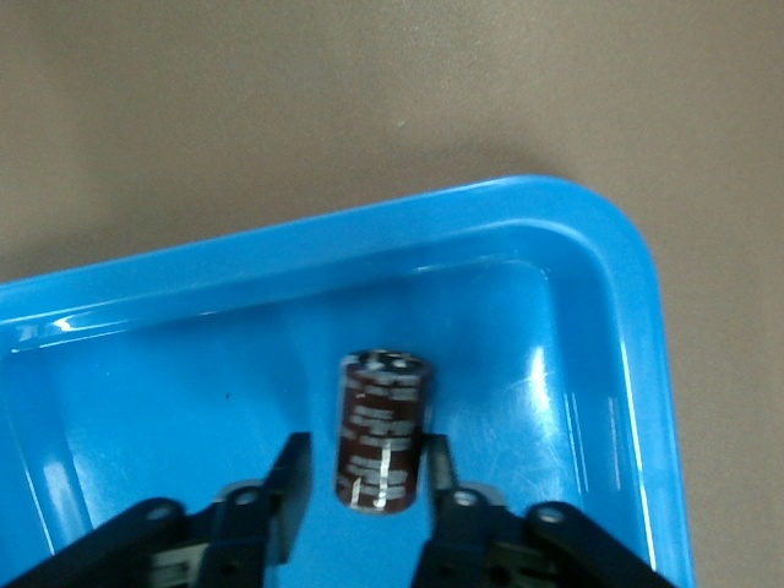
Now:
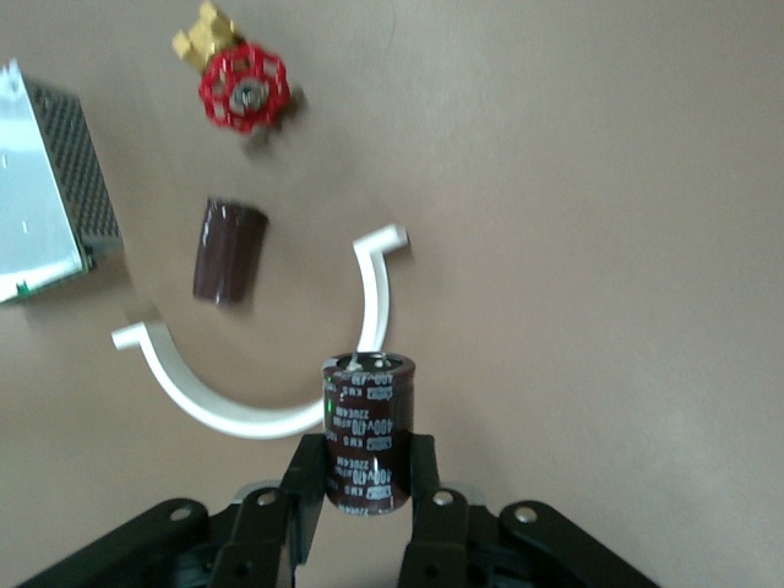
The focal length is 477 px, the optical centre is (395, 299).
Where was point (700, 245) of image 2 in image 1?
out of view
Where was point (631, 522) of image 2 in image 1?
[736, 141]
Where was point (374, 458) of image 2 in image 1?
moved
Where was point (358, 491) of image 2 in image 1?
moved
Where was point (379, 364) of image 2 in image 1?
moved
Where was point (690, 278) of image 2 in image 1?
out of view
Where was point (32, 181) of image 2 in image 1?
out of view
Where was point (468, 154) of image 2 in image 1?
out of view
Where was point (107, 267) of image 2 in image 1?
out of view
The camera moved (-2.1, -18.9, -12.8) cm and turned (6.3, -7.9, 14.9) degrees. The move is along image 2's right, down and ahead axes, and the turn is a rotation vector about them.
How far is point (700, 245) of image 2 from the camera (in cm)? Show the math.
Match in image 1: out of view, so can't triangulate
Depth ≈ 24.7 cm
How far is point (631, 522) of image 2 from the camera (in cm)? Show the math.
Match in image 1: (736, 141)
Lens distortion: small
Without the rotation = (736, 141) rotated by (-6.3, 7.9, -14.9) degrees = (777, 88)
Shift in y = 88 − 522 = -434 px
Pixels from centre = 88 − 299 = -211 px
Depth = (focal length × move down − pixels from centre × move ahead) / shift = (477 × (-18.9) − (-211) × (-12.8)) / (-434) = (-9015.3 − 2700.8) / (-434) = -11716.1 / (-434) = 27.0 cm
